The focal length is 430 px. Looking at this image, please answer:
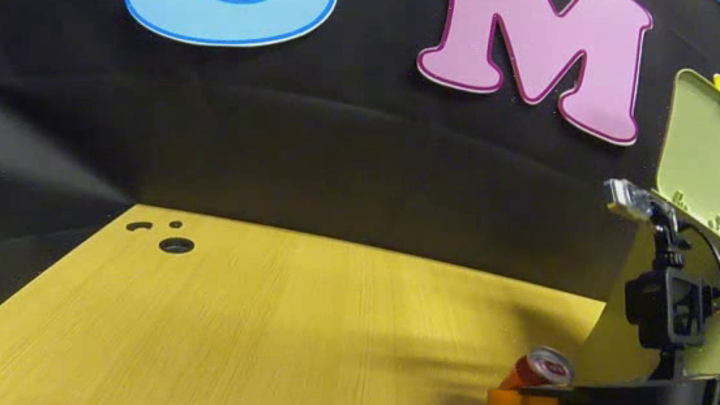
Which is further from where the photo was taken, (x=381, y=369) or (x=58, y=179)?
(x=58, y=179)

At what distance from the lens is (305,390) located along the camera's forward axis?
1.191 feet

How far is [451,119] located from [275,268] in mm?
355

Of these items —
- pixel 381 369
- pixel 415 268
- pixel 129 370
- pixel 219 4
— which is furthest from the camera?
pixel 415 268

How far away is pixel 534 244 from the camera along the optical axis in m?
0.657

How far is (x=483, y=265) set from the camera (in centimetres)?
70.2

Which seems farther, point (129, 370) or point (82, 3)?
point (82, 3)

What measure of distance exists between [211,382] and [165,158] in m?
0.420

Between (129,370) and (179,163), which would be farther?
(179,163)

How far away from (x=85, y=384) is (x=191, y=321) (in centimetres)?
15.6

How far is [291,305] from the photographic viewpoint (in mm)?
506

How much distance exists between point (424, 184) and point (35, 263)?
2.262 ft

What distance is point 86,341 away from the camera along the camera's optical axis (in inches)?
13.08

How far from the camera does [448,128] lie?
1.899 ft

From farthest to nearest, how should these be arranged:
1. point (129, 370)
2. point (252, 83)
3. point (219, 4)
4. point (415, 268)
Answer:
1. point (415, 268)
2. point (252, 83)
3. point (219, 4)
4. point (129, 370)

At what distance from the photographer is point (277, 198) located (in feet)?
2.123

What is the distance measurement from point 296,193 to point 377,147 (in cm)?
15.1

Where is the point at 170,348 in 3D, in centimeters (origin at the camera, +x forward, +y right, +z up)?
(36.4, -18.8, -16.7)

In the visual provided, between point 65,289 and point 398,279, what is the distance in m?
0.488

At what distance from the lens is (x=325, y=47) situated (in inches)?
20.66

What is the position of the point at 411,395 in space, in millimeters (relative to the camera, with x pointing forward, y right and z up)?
(395, 68, -218)

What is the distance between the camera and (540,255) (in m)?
0.665

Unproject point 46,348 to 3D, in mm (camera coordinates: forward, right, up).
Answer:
(301, -305, -158)
